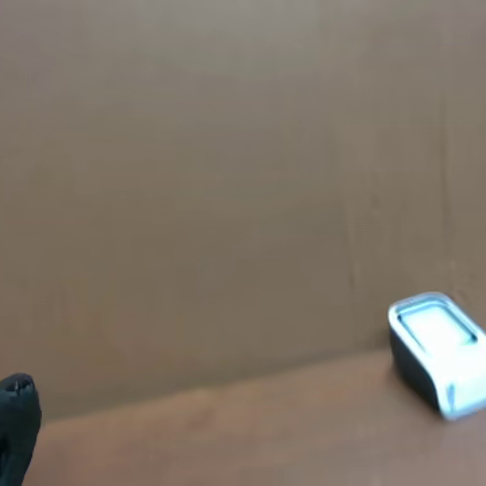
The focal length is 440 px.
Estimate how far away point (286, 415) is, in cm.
55.8
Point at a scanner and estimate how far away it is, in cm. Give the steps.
Location: (447, 354)
Opposite edges: (411, 388), (474, 323)
Size in the image = sqrt((474 - 411)^2 + (388 - 323)^2) = 91 px
Real size ≈ 11.1 cm
Depth = focal length * real size / size in the image = 440 * 11.1 / 91 = 53.7 cm
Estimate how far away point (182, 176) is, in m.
0.577
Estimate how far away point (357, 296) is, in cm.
64.2
